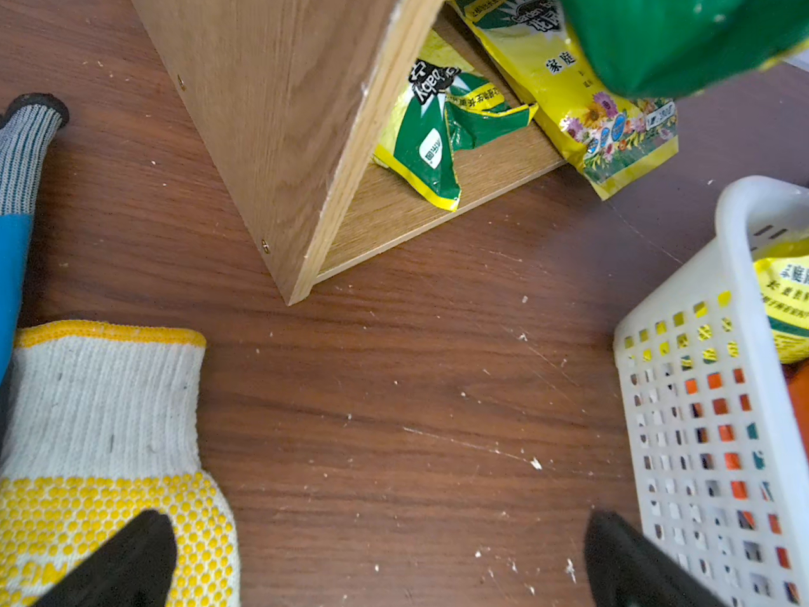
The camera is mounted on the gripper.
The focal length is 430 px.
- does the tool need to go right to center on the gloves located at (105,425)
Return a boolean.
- false
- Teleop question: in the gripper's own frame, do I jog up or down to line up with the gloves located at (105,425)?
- down
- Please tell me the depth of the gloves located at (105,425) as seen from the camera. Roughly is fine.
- about 17 centimeters
